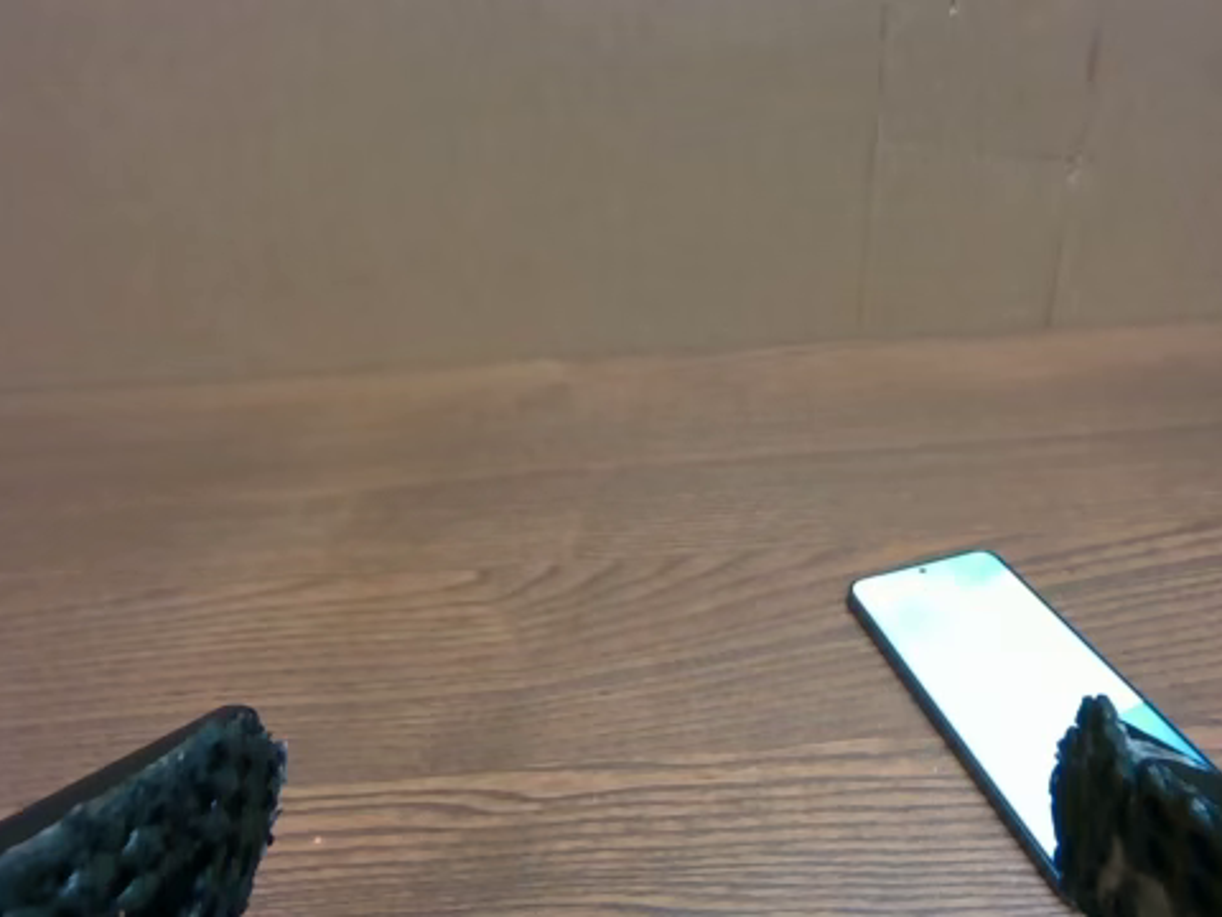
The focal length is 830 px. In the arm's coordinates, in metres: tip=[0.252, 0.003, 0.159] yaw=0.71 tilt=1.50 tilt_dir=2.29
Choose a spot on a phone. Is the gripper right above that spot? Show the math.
Phone: at (999, 666)
Going straight down, the gripper lands: below the picture
Gap right in the picture ≈ 0.122 m
Gap up in the picture ≈ 0.174 m
Picture right, in the arm's axes = (cos(yaw), sin(yaw)) = (cos(0.71), sin(0.71)) = (0.758, 0.652)
Picture up, in the arm's axes = (-sin(yaw), cos(yaw)) = (-0.652, 0.758)
Move = gap right × picture right + gap up × picture up = 0.122 × (0.758, 0.652) + 0.174 × (-0.652, 0.758) = (-0.021, 0.211) m
Target = tip + move = (0.252, 0.003) + (-0.021, 0.211) = (0.231, 0.214) m
Length of the move = √((-0.021)² + 0.211²) = 0.212 m
Lined up (within 0.02 m)? 0.212 ≥ 0.02, so no
